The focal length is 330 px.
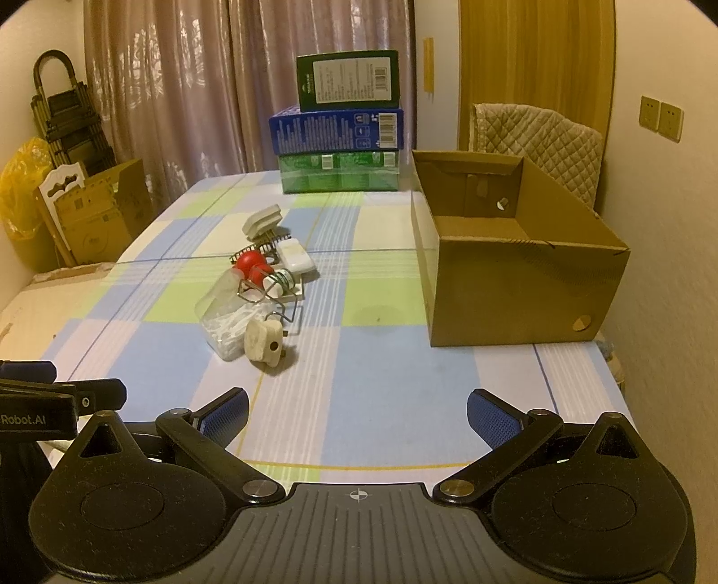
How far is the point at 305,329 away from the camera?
39.1 cm

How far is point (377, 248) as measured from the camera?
1.725 ft

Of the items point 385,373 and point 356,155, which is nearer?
point 385,373

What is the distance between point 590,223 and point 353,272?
330mm

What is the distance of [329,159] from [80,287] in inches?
44.79

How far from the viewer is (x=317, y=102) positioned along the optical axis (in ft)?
1.92

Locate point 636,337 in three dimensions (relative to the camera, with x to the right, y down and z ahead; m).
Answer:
(0.790, 0.076, 0.711)

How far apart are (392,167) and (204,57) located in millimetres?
1417

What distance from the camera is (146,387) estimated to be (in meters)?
0.33

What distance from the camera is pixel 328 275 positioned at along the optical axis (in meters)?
0.48

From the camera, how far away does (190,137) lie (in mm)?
1515

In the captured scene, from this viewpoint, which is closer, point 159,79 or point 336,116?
point 336,116

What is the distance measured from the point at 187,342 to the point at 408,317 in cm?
27.5

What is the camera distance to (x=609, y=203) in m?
0.79

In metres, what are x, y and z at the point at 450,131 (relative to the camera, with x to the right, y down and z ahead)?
(0.274, -0.529, 0.871)

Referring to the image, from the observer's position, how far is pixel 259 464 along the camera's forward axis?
0.26 meters

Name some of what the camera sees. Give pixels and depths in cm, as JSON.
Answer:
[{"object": "open cardboard box", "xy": [511, 287], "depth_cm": 29.8}, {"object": "white bar", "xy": [295, 256], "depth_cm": 47.5}, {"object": "cream plug", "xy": [263, 343], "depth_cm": 32.3}]

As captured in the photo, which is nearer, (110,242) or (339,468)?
(339,468)
